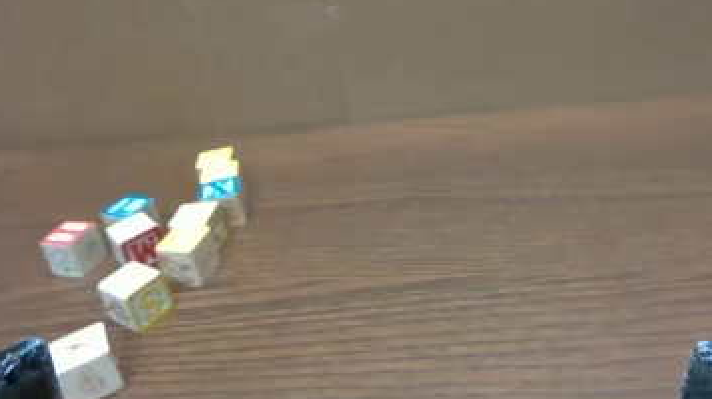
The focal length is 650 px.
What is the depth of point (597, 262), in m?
0.395
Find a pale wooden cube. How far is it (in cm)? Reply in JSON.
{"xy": [88, 380], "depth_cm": 35.5}
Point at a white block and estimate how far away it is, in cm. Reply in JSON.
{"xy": [72, 248], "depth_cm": 47.1}
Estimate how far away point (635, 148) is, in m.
0.511
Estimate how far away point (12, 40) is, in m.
0.704
